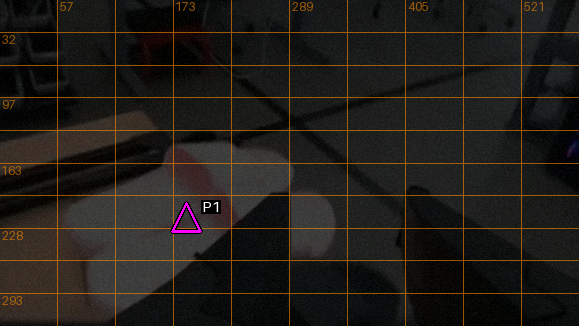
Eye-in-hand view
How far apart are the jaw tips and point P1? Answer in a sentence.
The gap is 439mm.
